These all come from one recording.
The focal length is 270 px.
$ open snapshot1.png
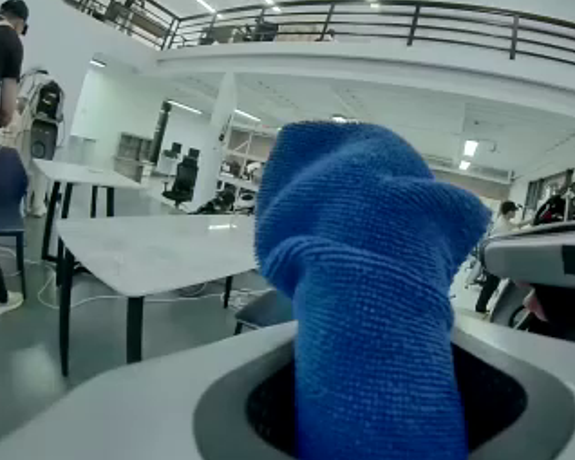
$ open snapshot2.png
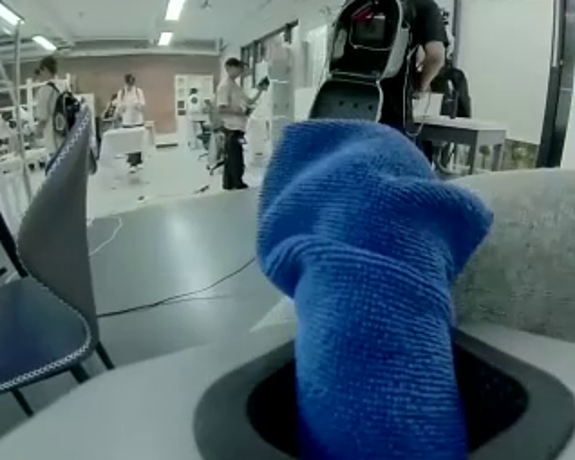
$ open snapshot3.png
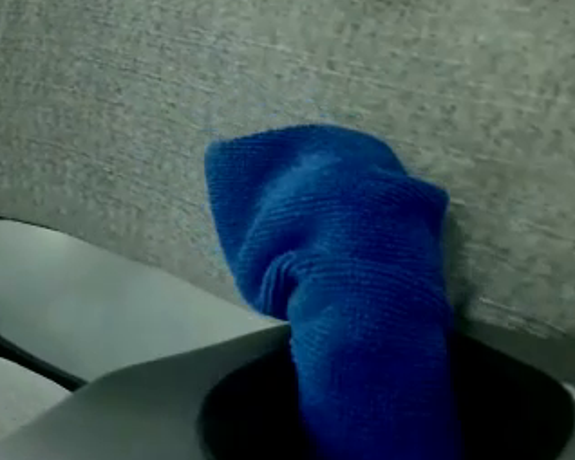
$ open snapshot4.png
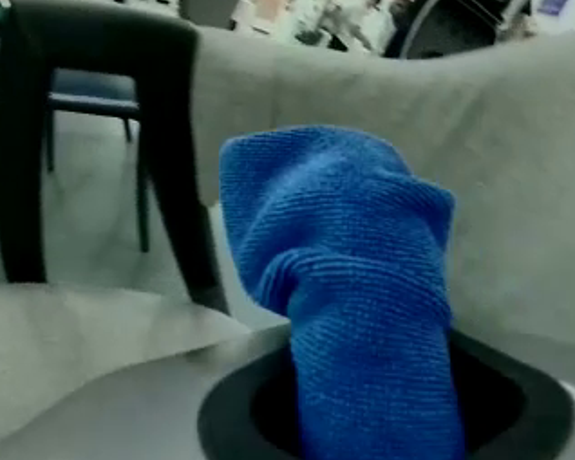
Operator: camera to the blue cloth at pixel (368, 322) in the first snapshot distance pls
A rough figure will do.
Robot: approx. 0.07 m
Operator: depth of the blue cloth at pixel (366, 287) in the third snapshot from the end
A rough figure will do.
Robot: approx. 0.07 m
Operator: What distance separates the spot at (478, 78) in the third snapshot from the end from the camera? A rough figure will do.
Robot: approx. 1.61 m
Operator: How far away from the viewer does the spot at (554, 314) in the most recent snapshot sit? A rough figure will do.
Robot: approx. 0.12 m
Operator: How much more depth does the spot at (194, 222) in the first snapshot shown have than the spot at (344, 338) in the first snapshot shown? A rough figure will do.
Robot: approx. 1.29 m
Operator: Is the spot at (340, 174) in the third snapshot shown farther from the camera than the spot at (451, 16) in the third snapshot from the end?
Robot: no
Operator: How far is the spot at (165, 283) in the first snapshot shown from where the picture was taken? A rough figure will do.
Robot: approx. 0.73 m
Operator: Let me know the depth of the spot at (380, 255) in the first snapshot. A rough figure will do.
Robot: approx. 0.08 m
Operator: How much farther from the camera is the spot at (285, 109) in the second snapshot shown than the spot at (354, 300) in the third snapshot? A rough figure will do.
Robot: 3.08 m
